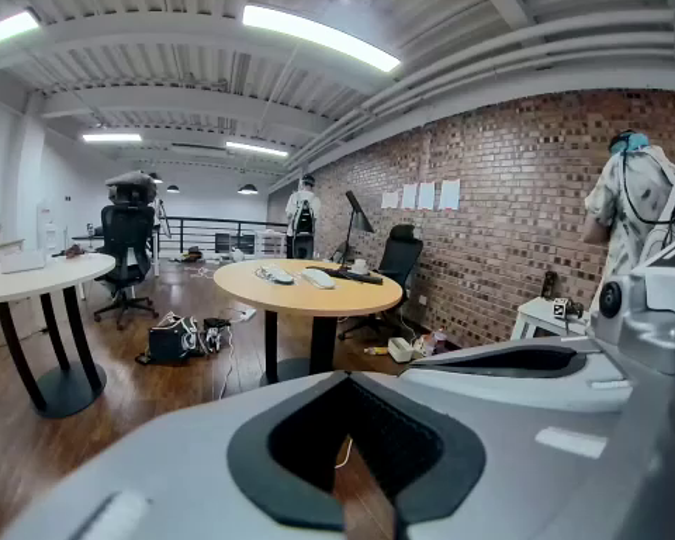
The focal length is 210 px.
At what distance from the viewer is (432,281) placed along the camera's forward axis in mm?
2106

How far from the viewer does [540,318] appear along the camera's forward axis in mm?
815

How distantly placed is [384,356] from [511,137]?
2.199m

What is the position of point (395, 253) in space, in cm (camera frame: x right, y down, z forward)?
(58.5, -16.4, 207.8)

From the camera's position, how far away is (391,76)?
187.6 centimetres

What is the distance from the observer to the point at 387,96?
2.048 metres

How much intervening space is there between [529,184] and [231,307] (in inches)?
123.33

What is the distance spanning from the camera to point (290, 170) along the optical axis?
5334 mm

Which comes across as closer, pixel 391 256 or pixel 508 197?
pixel 508 197

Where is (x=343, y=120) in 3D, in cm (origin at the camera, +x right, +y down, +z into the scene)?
(7.6, -215.8, 268.7)

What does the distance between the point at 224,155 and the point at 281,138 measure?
5.000 feet

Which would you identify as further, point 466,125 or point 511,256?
point 466,125

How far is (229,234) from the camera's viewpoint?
4.859m

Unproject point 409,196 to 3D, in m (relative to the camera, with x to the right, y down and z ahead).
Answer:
(0.854, -0.881, 2.363)

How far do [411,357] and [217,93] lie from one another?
4306 mm

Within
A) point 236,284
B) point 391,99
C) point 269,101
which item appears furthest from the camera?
point 269,101

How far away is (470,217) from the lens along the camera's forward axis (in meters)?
1.717

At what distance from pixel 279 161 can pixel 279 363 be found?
5085 millimetres

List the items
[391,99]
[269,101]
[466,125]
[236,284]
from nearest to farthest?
1. [236,284]
2. [466,125]
3. [391,99]
4. [269,101]

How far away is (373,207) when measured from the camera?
296.2 cm

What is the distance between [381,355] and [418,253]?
3.168 feet

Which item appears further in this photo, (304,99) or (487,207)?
(304,99)

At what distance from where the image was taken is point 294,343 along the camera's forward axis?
1847mm
